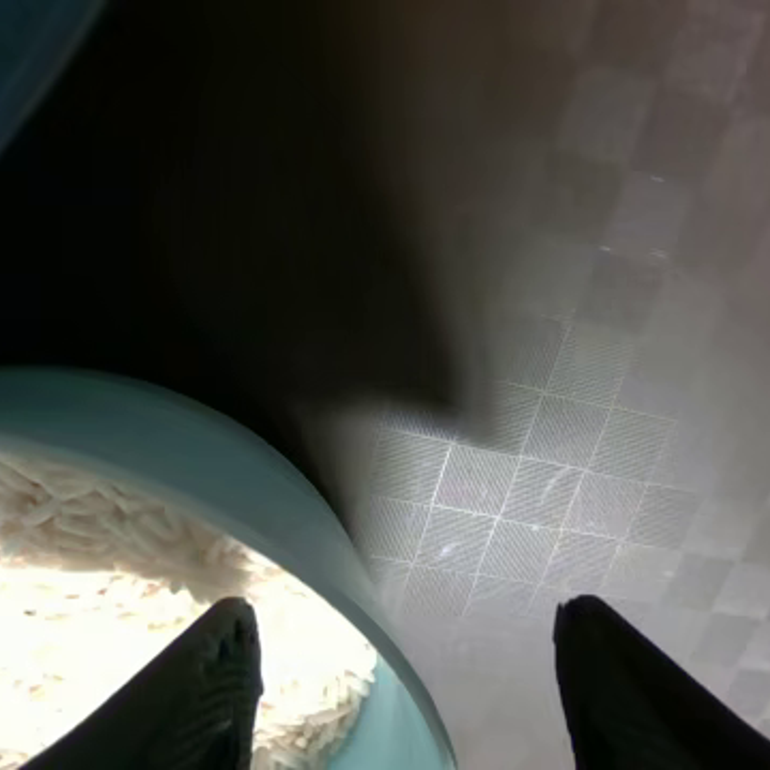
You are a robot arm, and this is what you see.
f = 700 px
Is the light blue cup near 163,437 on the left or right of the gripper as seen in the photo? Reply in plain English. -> To center on the light blue cup near 163,437, the arm must translate left.
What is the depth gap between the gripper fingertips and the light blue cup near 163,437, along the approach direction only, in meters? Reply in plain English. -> Measured along the approach axis, the fingertips are short of the light blue cup near 163,437 by 0.006 m.
